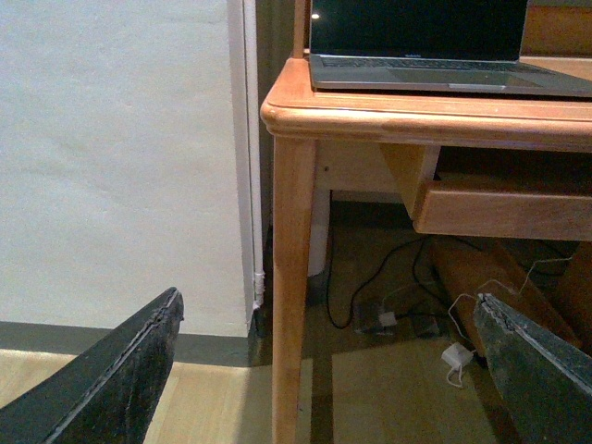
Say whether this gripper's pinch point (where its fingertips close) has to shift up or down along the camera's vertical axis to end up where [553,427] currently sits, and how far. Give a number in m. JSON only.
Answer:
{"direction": "down", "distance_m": 0.020}

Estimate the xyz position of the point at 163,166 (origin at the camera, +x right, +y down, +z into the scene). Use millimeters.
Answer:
(-241, -110, 671)

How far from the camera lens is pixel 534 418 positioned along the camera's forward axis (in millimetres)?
80

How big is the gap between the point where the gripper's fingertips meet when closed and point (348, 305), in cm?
106.4

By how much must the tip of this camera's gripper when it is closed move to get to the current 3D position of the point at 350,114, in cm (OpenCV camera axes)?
(3.6, -11.4, 19.9)

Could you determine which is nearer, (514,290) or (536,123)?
(536,123)

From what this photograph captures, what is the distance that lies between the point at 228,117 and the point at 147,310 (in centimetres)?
58.3

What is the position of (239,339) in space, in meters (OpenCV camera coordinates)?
(-0.138, 0.274, 0.898)

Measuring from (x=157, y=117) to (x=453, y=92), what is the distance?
0.47 metres

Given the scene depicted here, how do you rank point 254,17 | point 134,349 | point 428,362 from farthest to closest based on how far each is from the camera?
point 428,362 > point 254,17 > point 134,349

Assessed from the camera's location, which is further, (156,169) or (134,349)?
(156,169)

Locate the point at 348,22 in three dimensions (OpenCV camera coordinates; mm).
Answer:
(75, -291, 521)

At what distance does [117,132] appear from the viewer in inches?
25.08

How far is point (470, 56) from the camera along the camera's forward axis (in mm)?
529

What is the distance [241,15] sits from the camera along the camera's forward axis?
1.896ft

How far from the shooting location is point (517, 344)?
84mm

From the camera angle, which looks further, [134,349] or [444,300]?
[444,300]

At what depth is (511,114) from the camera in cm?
30.3

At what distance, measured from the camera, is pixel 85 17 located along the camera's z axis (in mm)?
547

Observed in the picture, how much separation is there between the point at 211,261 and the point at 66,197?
0.996 feet

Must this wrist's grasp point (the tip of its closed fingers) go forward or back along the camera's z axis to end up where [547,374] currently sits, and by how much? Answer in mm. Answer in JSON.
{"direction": "back", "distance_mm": 25}

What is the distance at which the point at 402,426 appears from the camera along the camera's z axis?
0.82 m

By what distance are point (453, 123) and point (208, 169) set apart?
1.559 feet

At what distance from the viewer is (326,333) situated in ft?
3.41

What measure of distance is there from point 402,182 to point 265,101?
162 millimetres

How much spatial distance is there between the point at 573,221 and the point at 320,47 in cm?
39.1

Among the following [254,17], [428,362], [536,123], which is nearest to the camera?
[536,123]
